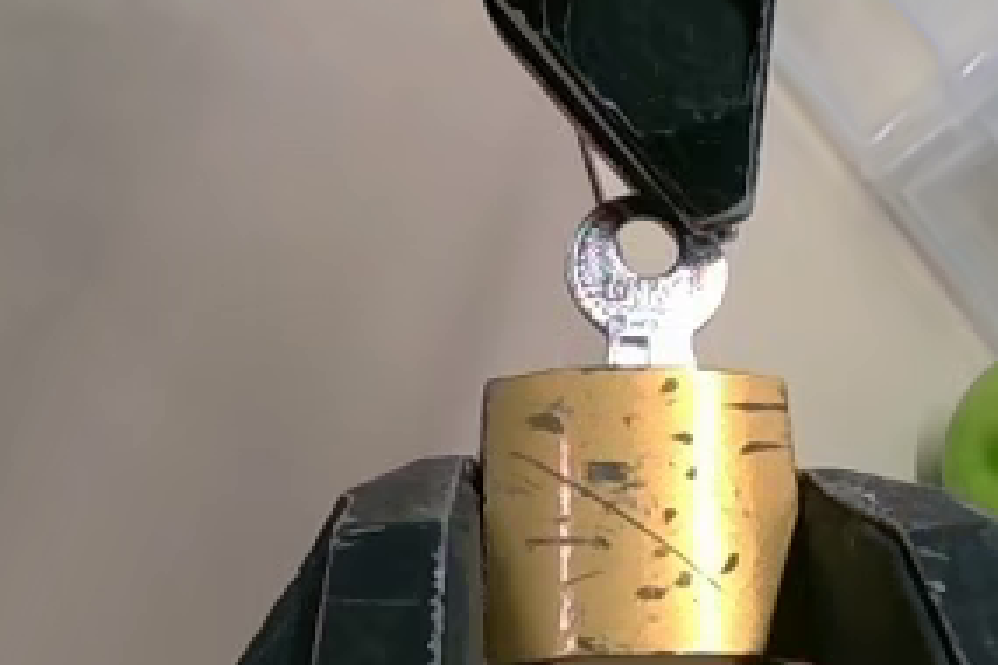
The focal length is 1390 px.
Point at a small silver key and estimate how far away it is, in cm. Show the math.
Position in the image: (632, 274)
Edges: (573, 259), (708, 317)
Size in the image = sqrt((708 - 573)^2 + (317 - 259)^2) = 147 px
Real size ≈ 1.2 cm
Depth = focal length * real size / size in the image = 1390 * 1.2 / 147 = 11.3 cm
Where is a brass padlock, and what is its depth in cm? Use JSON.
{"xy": [642, 516], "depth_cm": 9.5}
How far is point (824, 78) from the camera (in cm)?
46.1
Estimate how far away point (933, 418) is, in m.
0.434
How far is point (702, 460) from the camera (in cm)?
9.6
